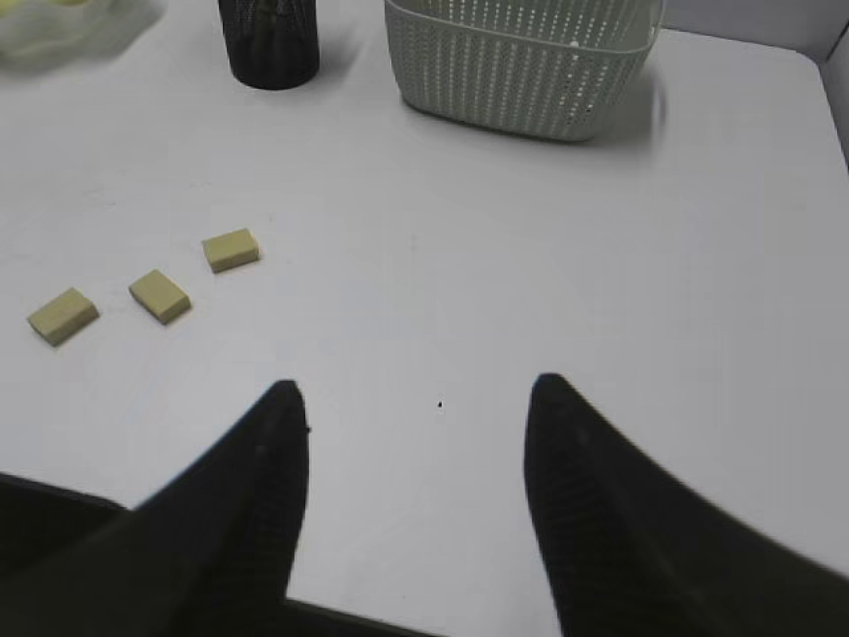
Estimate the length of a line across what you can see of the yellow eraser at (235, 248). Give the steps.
Actual span ~ 3.2 cm
Edges: (207, 257), (256, 242)
Span in pixels = sqrt((256 - 207)**2 + (257 - 242)**2) = 51 px
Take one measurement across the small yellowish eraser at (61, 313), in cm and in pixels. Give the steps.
Actual span ~ 2.2 cm
Edges: (53, 301), (74, 332)
Span in pixels = sqrt((74 - 53)**2 + (332 - 301)**2) = 37 px
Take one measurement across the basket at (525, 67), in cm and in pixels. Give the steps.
Actual span ~ 18.1 cm
Edges: (393, 70), (638, 70)
Span in pixels = 638 - 393 = 245 px
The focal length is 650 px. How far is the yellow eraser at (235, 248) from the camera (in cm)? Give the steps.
Depth = focal length * actual span / span in pixels = 650 * 3.2 / 51 = 40.8 cm
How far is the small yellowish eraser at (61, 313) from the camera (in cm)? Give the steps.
Depth = focal length * actual span / span in pixels = 650 * 2.2 / 37 = 38.6 cm
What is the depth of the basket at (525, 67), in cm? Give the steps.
Depth = focal length * actual span / span in pixels = 650 * 18.1 / 245 = 48.0 cm
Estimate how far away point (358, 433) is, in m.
0.352
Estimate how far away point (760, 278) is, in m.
0.436
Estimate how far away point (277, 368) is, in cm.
37.4
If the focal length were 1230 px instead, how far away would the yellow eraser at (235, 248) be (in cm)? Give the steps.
Depth = focal length * actual span / span in pixels = 1230 * 3.2 / 51 = 77.2 cm
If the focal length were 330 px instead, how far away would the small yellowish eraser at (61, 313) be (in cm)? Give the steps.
Depth = focal length * actual span / span in pixels = 330 * 2.2 / 37 = 19.6 cm
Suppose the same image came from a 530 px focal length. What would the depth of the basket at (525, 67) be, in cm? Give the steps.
Depth = focal length * actual span / span in pixels = 530 * 18.1 / 245 = 39.2 cm
